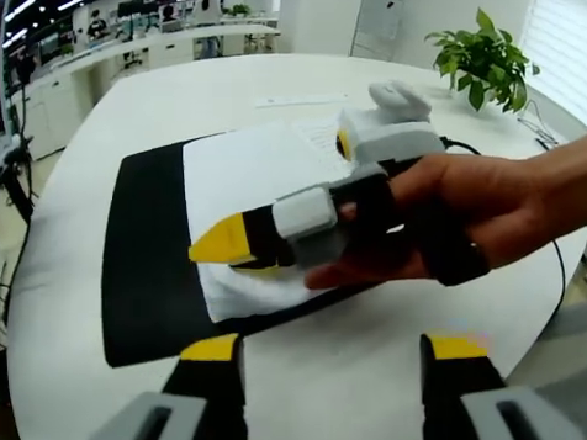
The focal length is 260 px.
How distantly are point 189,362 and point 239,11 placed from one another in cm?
610.6

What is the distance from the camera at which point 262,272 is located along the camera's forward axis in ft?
0.73

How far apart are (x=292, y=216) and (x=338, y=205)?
0.03 m

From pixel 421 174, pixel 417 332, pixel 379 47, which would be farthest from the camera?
pixel 379 47

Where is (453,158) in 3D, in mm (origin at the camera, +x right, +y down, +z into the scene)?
(93, -37, 129)

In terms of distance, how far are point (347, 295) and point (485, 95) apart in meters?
0.82

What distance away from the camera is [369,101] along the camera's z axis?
564 millimetres

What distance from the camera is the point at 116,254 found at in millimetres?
232

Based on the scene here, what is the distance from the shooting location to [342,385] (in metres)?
0.16

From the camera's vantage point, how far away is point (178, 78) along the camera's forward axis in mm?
667

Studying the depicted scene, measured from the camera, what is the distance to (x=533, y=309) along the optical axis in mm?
190

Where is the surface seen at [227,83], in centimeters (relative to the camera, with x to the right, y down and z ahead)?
(-18.6, -35.8, 60.7)

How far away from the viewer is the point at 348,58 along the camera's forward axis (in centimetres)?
99.6

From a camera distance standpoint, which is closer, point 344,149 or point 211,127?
point 344,149

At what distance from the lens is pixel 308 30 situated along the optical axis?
7.429 feet

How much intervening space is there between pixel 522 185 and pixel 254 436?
233mm

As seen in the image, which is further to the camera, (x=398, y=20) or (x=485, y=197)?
(x=398, y=20)

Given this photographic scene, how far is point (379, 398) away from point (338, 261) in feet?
0.37

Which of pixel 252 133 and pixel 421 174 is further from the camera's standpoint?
pixel 252 133

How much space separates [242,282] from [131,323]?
4.46 inches

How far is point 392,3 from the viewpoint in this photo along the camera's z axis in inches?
86.66

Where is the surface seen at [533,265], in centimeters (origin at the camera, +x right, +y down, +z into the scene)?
(32.0, 6.4, 23.5)

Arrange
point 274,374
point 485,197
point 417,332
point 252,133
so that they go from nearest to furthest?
point 485,197 → point 274,374 → point 417,332 → point 252,133
